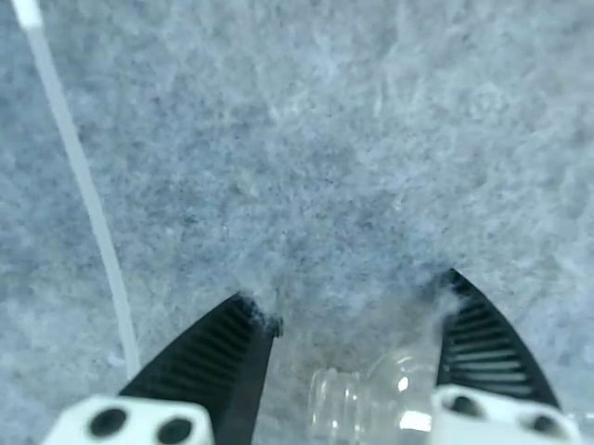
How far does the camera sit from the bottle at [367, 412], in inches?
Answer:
6.0 inches.
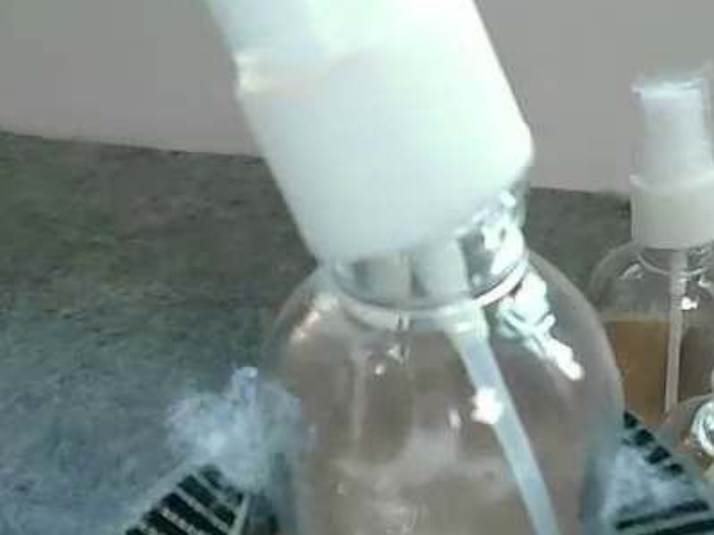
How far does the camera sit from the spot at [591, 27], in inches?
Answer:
14.3 inches.
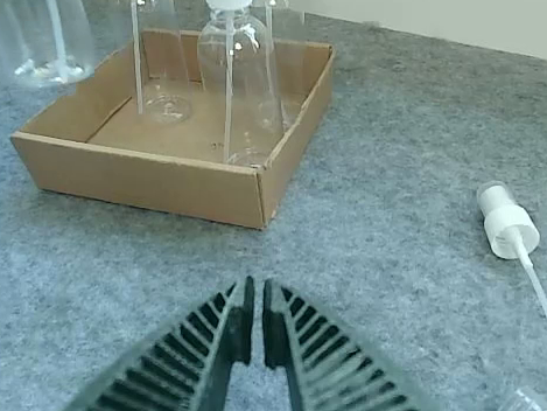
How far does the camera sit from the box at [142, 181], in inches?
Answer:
11.5 inches.
